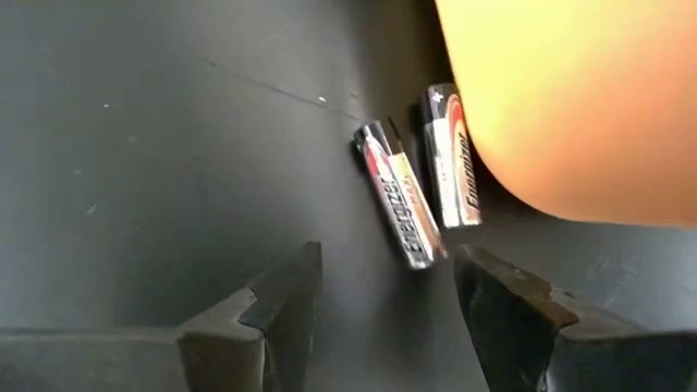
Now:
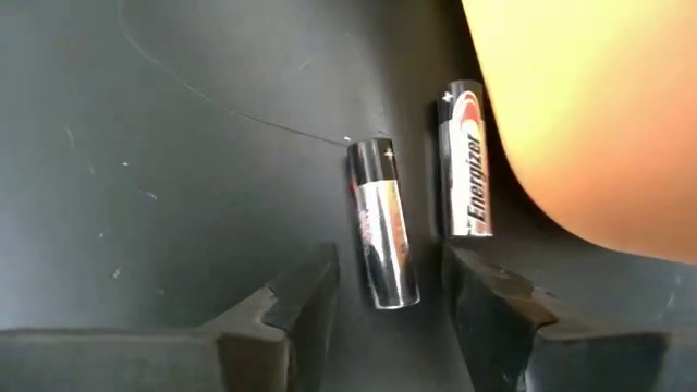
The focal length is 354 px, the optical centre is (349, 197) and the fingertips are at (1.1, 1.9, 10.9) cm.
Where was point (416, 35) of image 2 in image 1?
[392, 25]
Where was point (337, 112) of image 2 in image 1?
[316, 77]
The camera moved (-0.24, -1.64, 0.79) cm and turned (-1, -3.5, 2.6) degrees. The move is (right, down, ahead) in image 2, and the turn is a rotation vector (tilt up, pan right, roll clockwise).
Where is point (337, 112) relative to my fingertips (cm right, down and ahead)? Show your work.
Same point in image 1: (316, 77)
Lens distortion: small
Without the rotation = (316, 77) rotated by (1, 3.5, -2.6) degrees = (332, 72)
Parallax in y = 72 - 112 = -40 px
Pixels from centre = 72 - 197 = -125 px
Depth = (focal length * move down - pixels from centre * move ahead) / parallax = (354 * (-1.64) - (-125) * 0.79) / (-40) = (-580.56 - (-98.75)) / (-40) = -481.81 / (-40) = 12.0 cm
Right of the camera = (x - centre x) * depth / focal length = (337 - 349) * 12.0 / 354 = -0.4 cm
Down from the camera = (y - centre y) * depth / focal length = (112 - 197) * 12.0 / 354 = -2.9 cm
From the fingertips = (right, down, depth) - fingertips = (-0.4, -2.9, 12.0) - (1.1, 1.9, 10.9) = (-1.5, -4.8, 1.1) cm
Between the fingers? no
